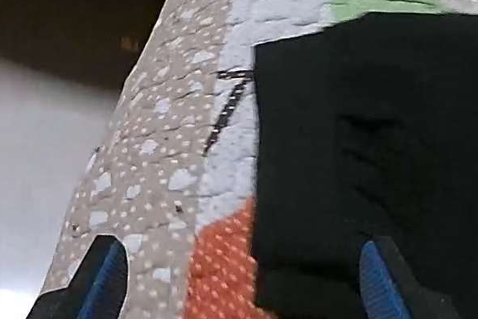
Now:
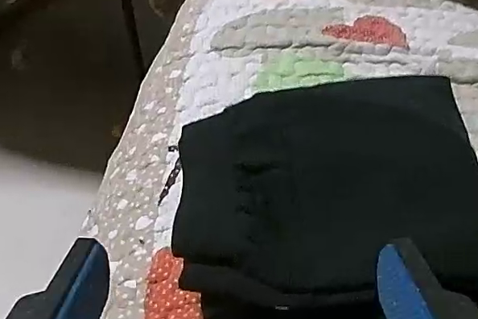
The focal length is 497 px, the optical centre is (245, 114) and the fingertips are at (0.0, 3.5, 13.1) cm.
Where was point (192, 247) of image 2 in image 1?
[272, 238]
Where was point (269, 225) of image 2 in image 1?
[388, 216]
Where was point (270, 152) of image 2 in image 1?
[391, 104]
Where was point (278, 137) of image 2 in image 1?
[402, 84]
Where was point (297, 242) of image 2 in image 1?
[423, 245]
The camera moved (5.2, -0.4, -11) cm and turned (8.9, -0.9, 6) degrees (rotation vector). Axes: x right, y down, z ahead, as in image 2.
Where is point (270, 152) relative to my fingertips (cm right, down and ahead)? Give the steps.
Same point in image 1: (391, 104)
Lens distortion: small
Without the rotation = (391, 104) rotated by (-8.9, 0.9, -6) degrees = (403, 166)
Shift in x = 403 - 270 = 133 px
Pixels from centre = 403 - 245 = 158 px
Depth = (focal length × move right - pixels from centre × move ahead) / shift = (497 × 5.2 - 158 × (-11)) / 133 = (2584.4 - (-1738)) / 133 = 4322.4 / 133 = 32.5 cm
Right of the camera = (x - centre x) × depth / focal length = (270 - 245) × 32.5 / 497 = 1.6 cm
Down from the camera = (y - centre y) × depth / focal length = (152 - 114) × 32.5 / 497 = 2.5 cm
Offset = (right, down, depth) - fingertips = (1.6, 2.5, 32.5) - (0.0, 3.5, 13.1) = (1.6, -1.0, 19.4) cm
Between the fingers? no
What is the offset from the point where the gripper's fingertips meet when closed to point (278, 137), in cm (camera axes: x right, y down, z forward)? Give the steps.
Same point in image 1: (402, 84)
Lens distortion: small
Without the rotation = (402, 84) rotated by (-8.9, 0.9, -6) degrees = (411, 144)
Shift in x = 411 - 278 = 133 px
Pixels from centre = 411 - 245 = 166 px
Depth = (focal length × move right - pixels from centre × move ahead) / shift = (497 × 5.2 - 166 × (-11)) / 133 = (2584.4 - (-1826)) / 133 = 4410.4 / 133 = 33.2 cm
Right of the camera = (x - centre x) × depth / focal length = (278 - 245) × 33.2 / 497 = 2.2 cm
Down from the camera = (y - centre y) × depth / focal length = (137 - 114) × 33.2 / 497 = 1.5 cm
Offset = (right, down, depth) - fingertips = (2.2, 1.5, 33.2) - (0.0, 3.5, 13.1) = (2.2, -2.0, 20.1) cm
Between the fingers? no
